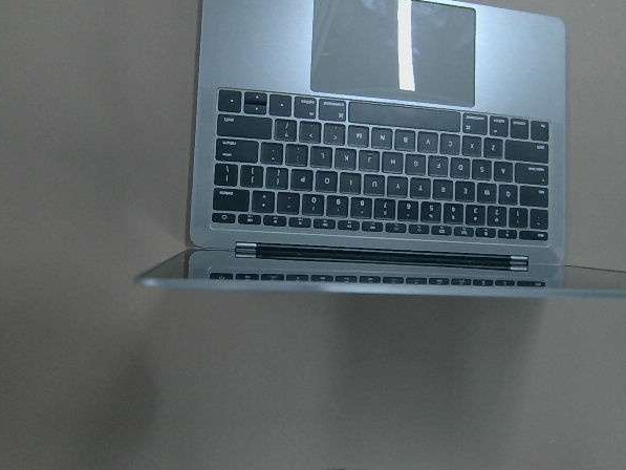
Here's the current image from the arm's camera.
Estimate the distance between the camera and the surface at [517, 105]. (in cm)
=> 40.5
Distance, the surface at [145, 120] to the surface at [74, 129], in cm?
=> 5.0
Camera distance of the surface at [74, 129], in cm?
=> 35.4
the surface at [48, 369] further from lens than the surface at [476, 35]
Answer yes or no.
=> no
Could you work out the distance between the surface at [476, 35] and the surface at [48, 369], in cm?
=> 41.7
distance camera the surface at [108, 60]
(in cm)
=> 36.1
I need the actual distance from the surface at [108, 60] to the surface at [597, 406], not the on-screen one. (in cm)
=> 48.1
The surface at [145, 120] is how far from the camera, in cm?
=> 36.3
